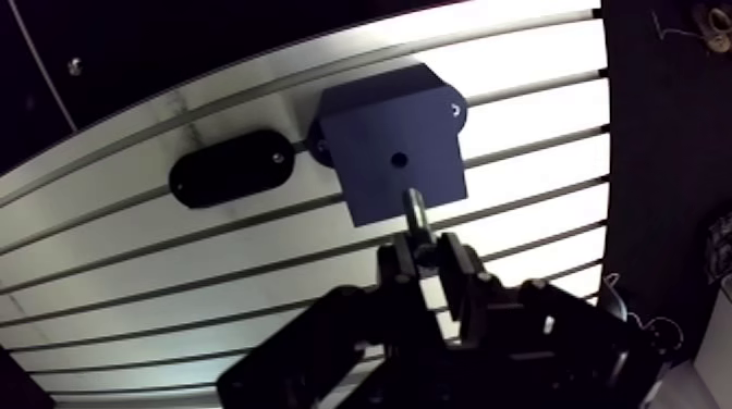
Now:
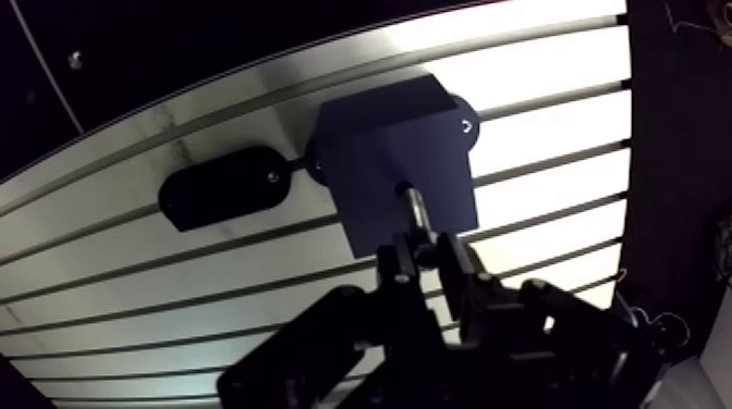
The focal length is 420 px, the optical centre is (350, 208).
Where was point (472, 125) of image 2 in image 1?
[460, 110]
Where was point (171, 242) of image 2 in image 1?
[177, 224]
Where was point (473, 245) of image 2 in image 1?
[464, 226]
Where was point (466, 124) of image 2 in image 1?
[455, 109]
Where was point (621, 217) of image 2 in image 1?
[604, 199]
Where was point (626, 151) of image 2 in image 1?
[606, 136]
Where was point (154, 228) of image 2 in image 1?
[162, 210]
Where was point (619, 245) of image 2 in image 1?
[604, 228]
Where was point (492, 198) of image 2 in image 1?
[481, 179]
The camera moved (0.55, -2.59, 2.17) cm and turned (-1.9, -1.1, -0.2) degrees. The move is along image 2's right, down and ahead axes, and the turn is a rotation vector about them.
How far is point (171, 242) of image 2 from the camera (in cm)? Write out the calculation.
Same point in image 1: (177, 224)
Lens distortion: too large to triangulate
Depth ≈ 32.0 cm
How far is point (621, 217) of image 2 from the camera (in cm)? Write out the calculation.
Same point in image 1: (604, 199)
Lens distortion: too large to triangulate
Depth ≈ 31.4 cm
